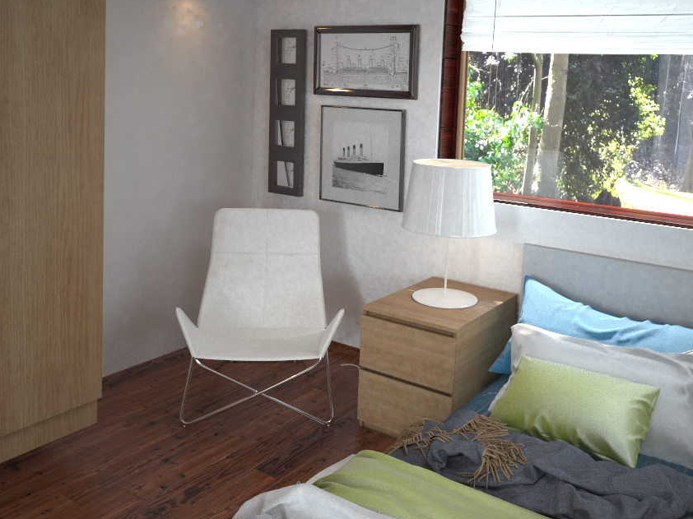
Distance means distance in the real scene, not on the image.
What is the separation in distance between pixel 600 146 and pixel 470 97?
2.16 ft

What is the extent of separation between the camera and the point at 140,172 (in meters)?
3.45

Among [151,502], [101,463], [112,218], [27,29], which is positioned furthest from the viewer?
[112,218]

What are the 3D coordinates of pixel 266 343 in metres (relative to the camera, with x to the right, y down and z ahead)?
(-0.35, 0.36, 3.24)

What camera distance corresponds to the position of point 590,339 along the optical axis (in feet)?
9.08

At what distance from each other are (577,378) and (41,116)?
196cm

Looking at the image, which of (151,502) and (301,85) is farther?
(301,85)

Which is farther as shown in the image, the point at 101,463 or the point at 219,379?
the point at 219,379

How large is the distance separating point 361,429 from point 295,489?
123 centimetres

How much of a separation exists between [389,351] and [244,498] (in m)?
0.76

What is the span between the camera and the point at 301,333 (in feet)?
11.0

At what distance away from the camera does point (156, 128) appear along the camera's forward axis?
348 centimetres

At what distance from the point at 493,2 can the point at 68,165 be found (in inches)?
78.3

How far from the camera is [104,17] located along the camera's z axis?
2446 millimetres

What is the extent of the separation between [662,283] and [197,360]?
1.86 m

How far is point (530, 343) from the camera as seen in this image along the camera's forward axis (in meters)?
2.74

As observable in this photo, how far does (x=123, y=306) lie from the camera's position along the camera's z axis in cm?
354

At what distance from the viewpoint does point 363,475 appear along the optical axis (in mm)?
1999

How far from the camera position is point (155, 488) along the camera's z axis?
2.66 meters

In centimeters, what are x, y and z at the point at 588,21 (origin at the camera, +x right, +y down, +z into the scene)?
(104, -101, 294)

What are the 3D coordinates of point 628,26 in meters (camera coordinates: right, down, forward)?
(1.17, -0.96, 2.85)

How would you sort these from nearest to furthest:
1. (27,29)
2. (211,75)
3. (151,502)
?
(27,29) → (151,502) → (211,75)

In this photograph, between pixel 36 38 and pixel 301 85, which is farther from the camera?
pixel 301 85
